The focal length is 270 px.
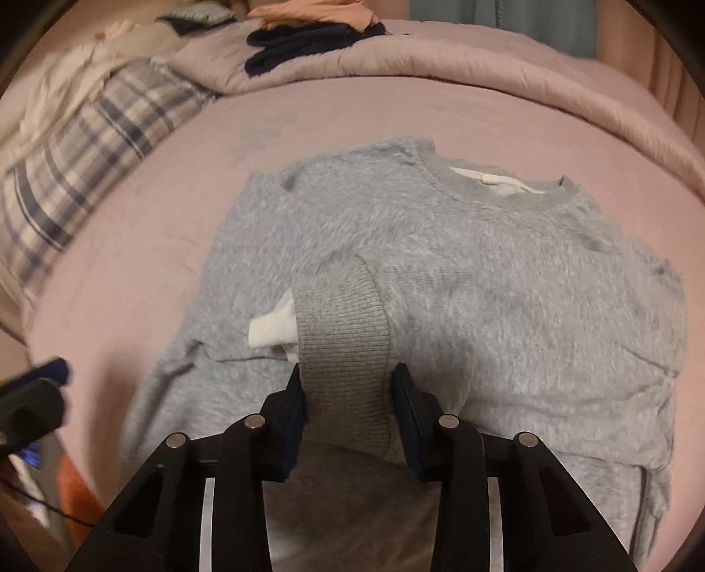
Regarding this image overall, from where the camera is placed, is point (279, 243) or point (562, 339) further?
point (279, 243)

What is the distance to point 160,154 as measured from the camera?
405 mm

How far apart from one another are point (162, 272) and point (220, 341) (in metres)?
0.13

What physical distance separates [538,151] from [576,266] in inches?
7.13

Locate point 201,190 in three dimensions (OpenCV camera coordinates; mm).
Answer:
(-184, -136, 274)

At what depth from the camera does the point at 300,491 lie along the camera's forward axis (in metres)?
0.11

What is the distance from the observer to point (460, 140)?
0.24 meters

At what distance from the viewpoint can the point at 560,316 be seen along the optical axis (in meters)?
0.13

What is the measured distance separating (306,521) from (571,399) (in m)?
0.15

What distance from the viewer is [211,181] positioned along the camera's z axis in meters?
0.28

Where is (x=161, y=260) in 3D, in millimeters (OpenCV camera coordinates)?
(-193, -42, 224)

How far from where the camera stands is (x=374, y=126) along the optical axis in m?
0.28

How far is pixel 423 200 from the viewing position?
0.656 ft

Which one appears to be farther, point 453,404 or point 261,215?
point 261,215

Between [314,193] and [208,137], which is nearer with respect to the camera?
[314,193]

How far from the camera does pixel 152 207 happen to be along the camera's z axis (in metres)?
0.29

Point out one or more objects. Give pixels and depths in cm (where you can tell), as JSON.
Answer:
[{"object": "plaid pillow", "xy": [88, 175]}, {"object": "grey fuzzy sweater", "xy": [507, 286], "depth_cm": 15.2}]

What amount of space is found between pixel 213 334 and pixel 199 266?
0.08 meters
